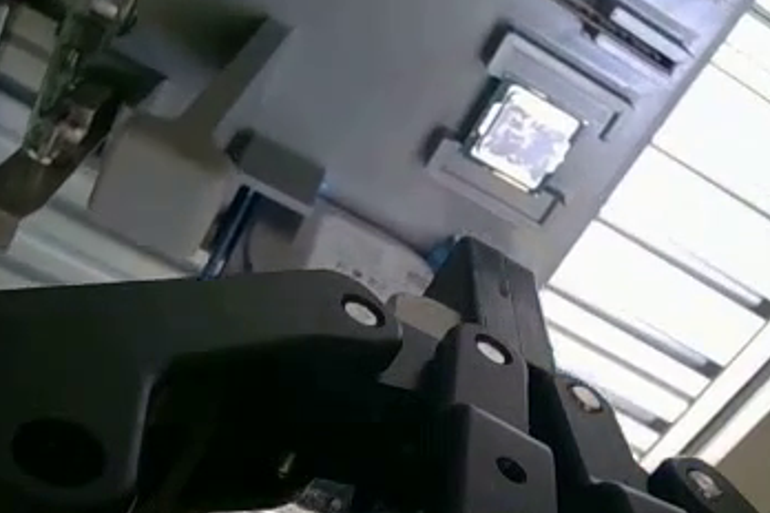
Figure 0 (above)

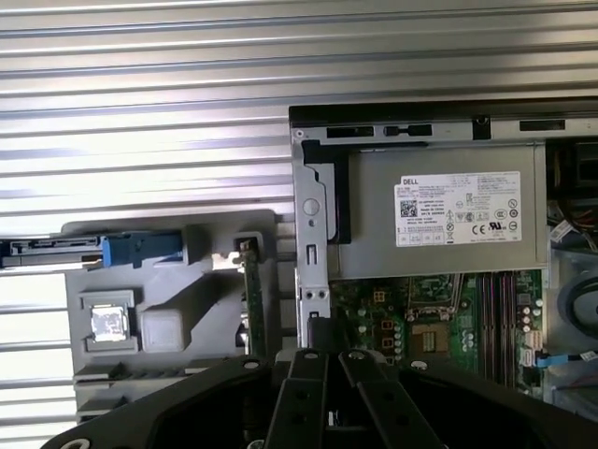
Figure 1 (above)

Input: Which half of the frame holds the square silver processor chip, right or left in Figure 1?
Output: Left.
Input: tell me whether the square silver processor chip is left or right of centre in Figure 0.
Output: Right.
